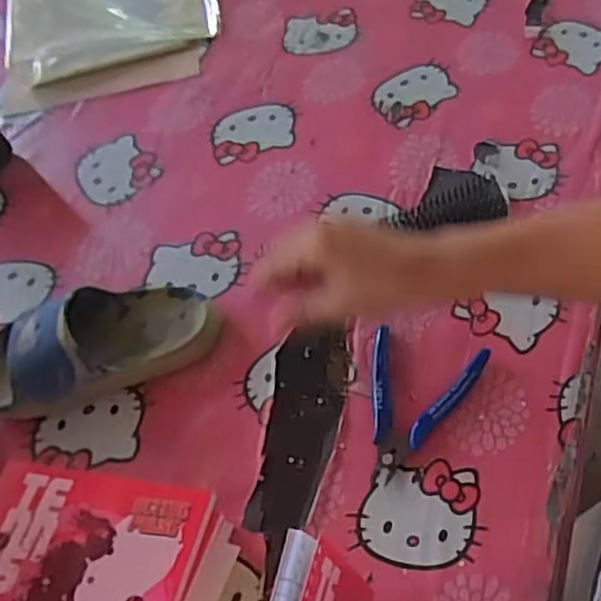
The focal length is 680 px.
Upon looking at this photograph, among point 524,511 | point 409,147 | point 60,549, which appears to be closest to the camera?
point 524,511

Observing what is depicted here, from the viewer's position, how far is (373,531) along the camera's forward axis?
1.481 feet

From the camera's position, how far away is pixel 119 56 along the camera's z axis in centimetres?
81.8

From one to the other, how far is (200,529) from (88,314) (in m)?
0.215

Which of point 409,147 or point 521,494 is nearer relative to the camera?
point 521,494

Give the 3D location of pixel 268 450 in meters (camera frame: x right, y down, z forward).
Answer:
(-0.017, 0.109, 0.504)

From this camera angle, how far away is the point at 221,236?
0.634m

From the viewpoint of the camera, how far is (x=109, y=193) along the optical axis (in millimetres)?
696

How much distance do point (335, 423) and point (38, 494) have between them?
0.196m

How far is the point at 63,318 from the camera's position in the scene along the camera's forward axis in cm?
54.1

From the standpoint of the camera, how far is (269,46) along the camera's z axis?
764mm

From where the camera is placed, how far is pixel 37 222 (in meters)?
0.702

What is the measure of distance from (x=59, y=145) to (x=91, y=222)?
0.114m

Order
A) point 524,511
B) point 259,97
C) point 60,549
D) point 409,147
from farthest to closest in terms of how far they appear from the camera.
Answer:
point 259,97
point 409,147
point 60,549
point 524,511

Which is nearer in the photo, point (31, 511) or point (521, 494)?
point (521, 494)

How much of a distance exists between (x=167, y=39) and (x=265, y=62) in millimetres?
125

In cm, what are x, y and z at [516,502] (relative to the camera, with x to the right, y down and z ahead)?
(14.7, 13.7, 43.3)

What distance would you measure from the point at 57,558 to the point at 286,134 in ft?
1.353

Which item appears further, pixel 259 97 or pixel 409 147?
pixel 259 97

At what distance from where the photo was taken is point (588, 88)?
24.44 inches

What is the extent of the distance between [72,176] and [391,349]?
37.1 centimetres

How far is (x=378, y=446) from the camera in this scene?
1.570 ft

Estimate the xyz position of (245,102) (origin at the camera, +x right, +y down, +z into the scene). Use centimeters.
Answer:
(-4.3, -19.4, 72.5)
